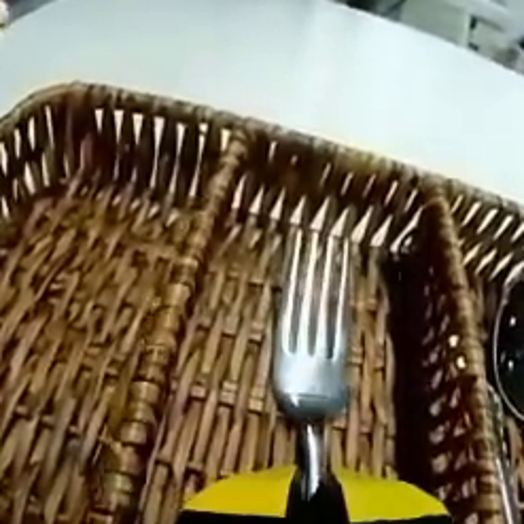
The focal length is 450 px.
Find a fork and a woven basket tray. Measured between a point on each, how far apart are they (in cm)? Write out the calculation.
Fork: pixel (308, 340), depth ≈ 15.9 cm
Woven basket tray: pixel (43, 368), depth ≈ 12.7 cm
Gap in the image plane ≈ 8.7 cm
Depth gap = 15.9 - 12.7 = 3.2 cm
Straight-line distance = √(gap in the image plane² + depth gap²) = √(8.7² + 3.2²) = 9.3 cm
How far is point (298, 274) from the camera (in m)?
0.179
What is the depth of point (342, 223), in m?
0.193
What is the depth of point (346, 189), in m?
0.181
